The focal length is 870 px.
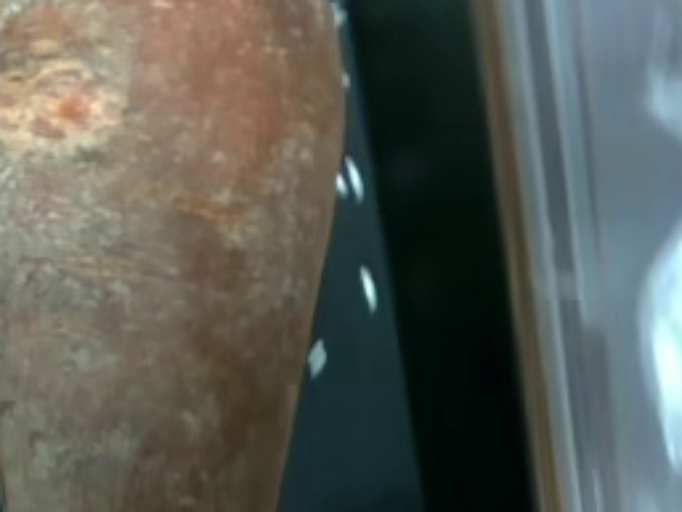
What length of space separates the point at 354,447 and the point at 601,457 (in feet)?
0.185

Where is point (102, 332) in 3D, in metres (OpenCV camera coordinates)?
(-0.019, 0.006, 0.066)

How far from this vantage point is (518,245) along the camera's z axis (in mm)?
208

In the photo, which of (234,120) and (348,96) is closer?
(234,120)

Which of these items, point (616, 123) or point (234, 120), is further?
point (616, 123)

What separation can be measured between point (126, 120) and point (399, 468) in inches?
6.35

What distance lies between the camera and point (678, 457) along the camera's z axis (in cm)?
20.1

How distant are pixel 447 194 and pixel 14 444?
5.11 inches

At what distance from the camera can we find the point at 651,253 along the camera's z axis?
0.199 metres

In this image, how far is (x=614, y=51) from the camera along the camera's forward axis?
18.4cm

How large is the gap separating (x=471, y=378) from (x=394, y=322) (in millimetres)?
21

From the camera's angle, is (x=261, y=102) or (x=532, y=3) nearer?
(x=261, y=102)

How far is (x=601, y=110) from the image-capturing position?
191 millimetres

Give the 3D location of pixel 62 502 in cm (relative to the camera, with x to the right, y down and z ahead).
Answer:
(-2.3, 2.1, 6.9)

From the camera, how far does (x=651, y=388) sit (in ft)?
0.657

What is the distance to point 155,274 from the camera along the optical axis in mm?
65

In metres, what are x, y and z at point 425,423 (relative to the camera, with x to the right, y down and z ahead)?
(0.018, 0.038, 0.207)

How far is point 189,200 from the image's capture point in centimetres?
6.5

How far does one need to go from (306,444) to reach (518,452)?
48mm

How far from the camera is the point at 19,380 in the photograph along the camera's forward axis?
68mm
